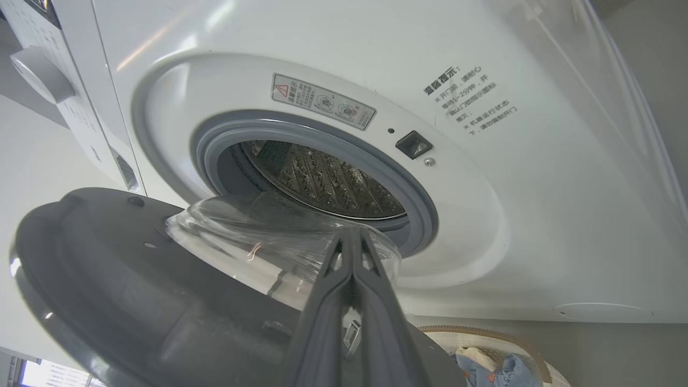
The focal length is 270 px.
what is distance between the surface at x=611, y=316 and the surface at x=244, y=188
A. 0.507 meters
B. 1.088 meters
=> A. 0.507 meters
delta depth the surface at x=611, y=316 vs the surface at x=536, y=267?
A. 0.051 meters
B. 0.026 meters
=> A. 0.051 meters
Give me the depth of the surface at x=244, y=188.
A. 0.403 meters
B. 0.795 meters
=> A. 0.403 meters
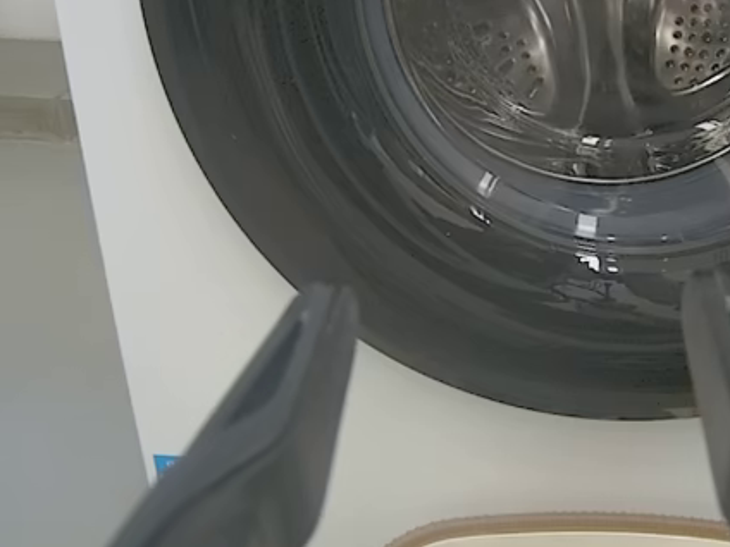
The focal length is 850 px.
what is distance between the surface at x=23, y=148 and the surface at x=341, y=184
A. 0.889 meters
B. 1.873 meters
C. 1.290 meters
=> A. 0.889 meters
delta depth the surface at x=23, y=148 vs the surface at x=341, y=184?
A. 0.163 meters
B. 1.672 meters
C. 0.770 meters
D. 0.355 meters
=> C. 0.770 meters
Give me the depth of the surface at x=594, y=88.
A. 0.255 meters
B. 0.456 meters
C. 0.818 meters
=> B. 0.456 meters
